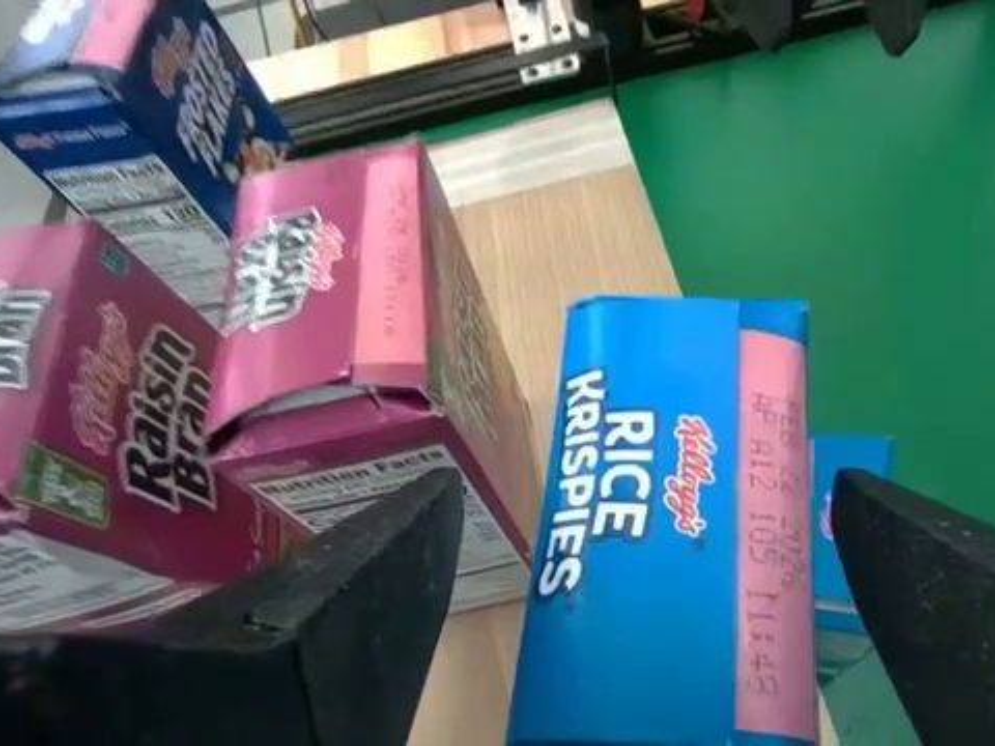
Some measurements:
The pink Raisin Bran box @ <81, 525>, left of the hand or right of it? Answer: left
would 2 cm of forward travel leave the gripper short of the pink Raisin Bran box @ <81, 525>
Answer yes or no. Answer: no
